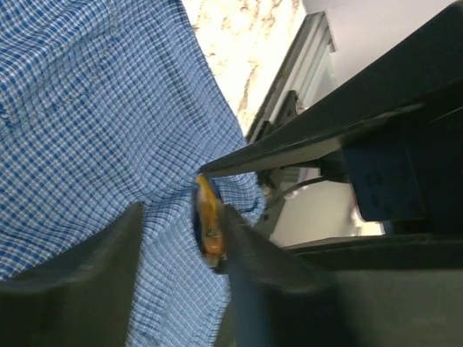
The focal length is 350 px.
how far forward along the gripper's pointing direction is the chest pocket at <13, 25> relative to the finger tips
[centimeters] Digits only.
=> 13
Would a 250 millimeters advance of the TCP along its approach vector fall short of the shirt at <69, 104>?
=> nope
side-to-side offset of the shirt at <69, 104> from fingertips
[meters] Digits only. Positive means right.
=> -0.09
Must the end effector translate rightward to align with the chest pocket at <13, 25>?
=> nope
